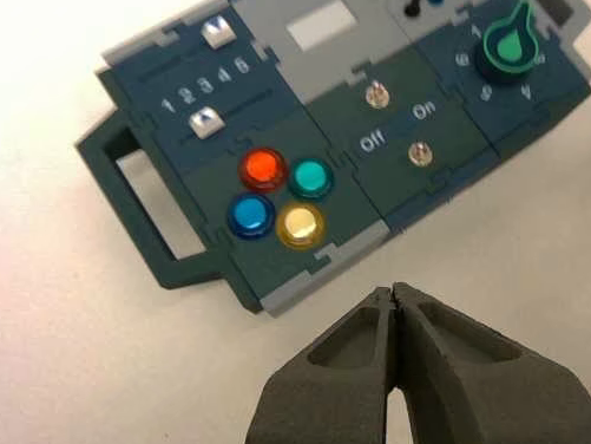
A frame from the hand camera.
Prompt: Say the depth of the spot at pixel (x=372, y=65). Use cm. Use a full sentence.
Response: Looking through the camera, the spot at pixel (x=372, y=65) is about 37.4 centimeters away.

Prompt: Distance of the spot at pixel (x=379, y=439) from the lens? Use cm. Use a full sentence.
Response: Relative to the camera, the spot at pixel (x=379, y=439) sits at a depth of 7.0 centimeters.

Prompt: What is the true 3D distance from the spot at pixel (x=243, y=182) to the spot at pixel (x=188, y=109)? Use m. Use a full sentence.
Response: Going straight from the spot at pixel (x=243, y=182) to the spot at pixel (x=188, y=109) covers 0.067 meters.

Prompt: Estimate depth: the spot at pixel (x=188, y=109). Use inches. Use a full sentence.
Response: In this image, the depth of the spot at pixel (x=188, y=109) is roughly 14.5 inches.

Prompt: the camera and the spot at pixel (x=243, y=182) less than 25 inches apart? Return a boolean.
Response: True

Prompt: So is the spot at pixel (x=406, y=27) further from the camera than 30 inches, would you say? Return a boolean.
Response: False

